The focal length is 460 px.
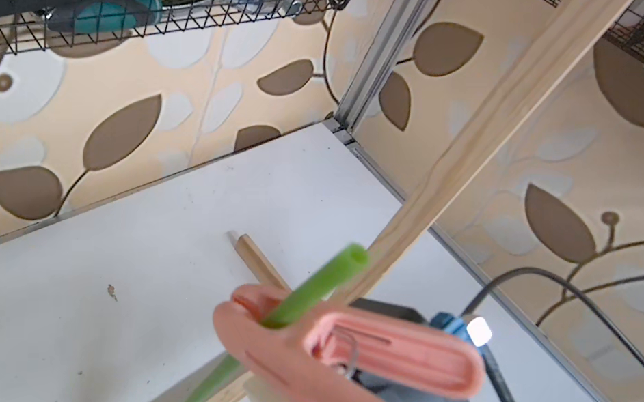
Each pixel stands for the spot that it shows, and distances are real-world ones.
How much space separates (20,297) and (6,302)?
1.4 cm

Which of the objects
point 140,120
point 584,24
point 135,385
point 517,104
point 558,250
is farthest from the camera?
point 558,250

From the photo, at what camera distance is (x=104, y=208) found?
511 mm

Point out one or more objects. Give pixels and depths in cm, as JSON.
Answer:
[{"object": "pink clip", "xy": [348, 361], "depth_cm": 12.8}]

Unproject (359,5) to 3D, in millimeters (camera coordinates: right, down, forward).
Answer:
(40, -244, 659)

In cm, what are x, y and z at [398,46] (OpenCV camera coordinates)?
(10.3, -21.6, 75.4)

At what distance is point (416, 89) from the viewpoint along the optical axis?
77.1 cm

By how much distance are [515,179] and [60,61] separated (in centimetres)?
60.3

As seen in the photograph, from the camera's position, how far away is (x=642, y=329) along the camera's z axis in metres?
0.677

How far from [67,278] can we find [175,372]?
15.1cm

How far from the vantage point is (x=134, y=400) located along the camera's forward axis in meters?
0.398

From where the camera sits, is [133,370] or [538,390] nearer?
[133,370]

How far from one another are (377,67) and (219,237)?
377 millimetres

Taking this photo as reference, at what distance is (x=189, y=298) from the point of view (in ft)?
1.599

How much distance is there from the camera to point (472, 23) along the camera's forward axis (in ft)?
2.287

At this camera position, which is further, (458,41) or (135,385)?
(458,41)

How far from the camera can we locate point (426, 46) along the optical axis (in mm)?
743

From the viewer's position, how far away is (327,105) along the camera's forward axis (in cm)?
79.2
